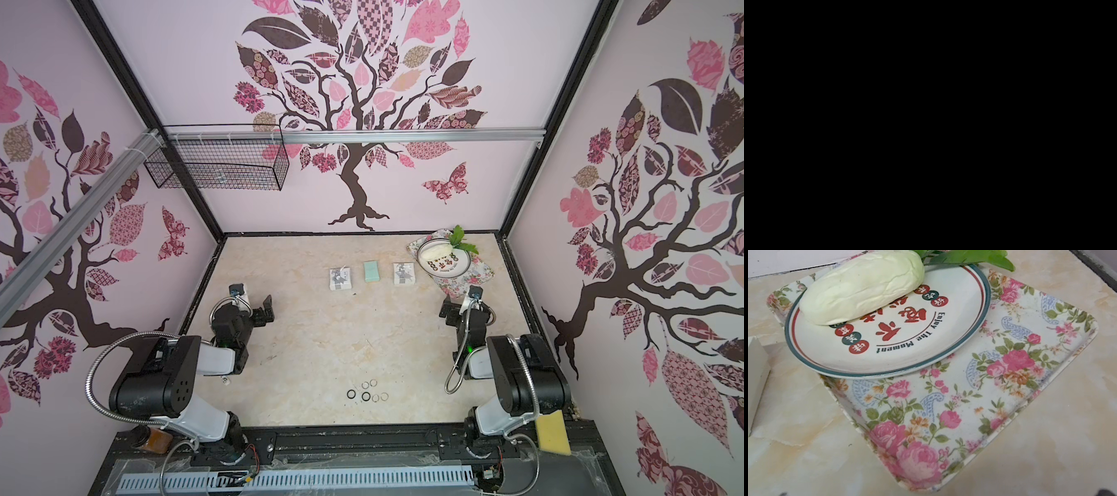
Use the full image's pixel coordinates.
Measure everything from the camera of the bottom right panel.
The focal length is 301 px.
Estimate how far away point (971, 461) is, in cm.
20.6
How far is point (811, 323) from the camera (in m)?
0.294
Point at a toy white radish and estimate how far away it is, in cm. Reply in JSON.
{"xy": [859, 290], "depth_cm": 29.5}
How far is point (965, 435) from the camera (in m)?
0.217
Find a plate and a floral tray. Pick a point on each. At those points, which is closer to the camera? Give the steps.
Plate: at (944, 324), depth: about 29.7 cm
Floral tray: at (1036, 380), depth: about 24.9 cm
Depths: 24.9 < 29.7
Closer to the camera: floral tray
